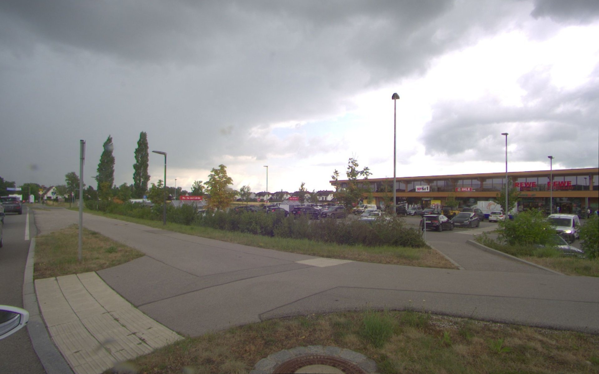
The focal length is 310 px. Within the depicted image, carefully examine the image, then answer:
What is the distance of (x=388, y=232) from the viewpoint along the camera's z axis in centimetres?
1090

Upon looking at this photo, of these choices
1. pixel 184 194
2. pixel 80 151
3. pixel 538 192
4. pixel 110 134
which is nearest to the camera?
pixel 80 151

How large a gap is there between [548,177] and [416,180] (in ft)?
84.9

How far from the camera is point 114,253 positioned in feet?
25.1

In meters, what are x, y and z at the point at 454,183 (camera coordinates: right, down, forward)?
(34.97, -2.12, 69.53)

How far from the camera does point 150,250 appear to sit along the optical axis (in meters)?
8.39

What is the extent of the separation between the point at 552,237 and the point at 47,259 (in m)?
15.1

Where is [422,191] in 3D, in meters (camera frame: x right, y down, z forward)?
(26.38, -0.22, 66.09)

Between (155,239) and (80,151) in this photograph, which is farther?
(155,239)

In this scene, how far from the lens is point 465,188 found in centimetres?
5966

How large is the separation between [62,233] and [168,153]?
660 centimetres

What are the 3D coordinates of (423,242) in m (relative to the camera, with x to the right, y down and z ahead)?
(3.95, 1.51, 9.77)

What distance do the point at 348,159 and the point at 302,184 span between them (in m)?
31.4

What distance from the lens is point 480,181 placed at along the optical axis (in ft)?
212

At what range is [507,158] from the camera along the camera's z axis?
26676mm

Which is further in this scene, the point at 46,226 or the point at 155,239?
the point at 46,226

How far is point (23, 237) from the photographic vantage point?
36.0ft

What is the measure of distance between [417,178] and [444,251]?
67.9 meters

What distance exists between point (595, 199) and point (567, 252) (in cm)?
5647

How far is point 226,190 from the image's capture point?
2421 centimetres

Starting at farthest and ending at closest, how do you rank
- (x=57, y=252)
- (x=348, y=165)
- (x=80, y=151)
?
(x=348, y=165)
(x=57, y=252)
(x=80, y=151)

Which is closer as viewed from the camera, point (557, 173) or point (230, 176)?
point (230, 176)

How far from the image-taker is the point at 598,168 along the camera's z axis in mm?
50433
